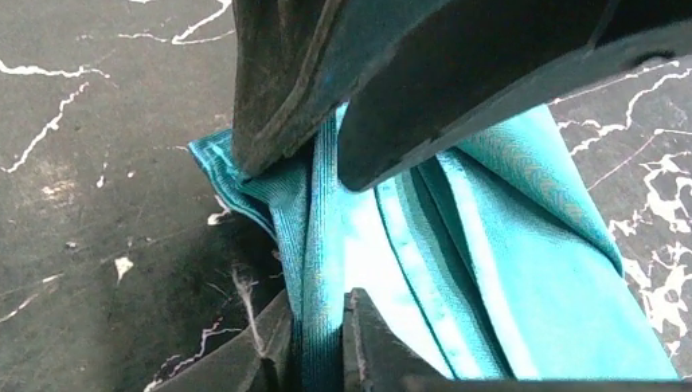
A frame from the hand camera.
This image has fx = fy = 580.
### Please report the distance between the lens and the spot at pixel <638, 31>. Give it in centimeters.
I'd say 8.6 centimeters.

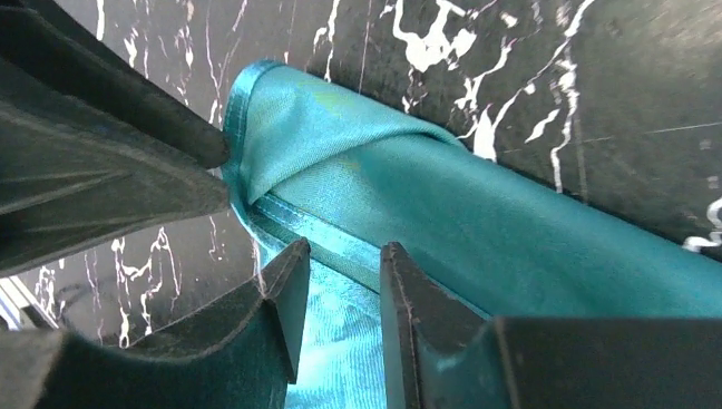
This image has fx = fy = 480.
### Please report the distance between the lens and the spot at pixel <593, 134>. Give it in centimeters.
I'd say 13.0 centimeters.

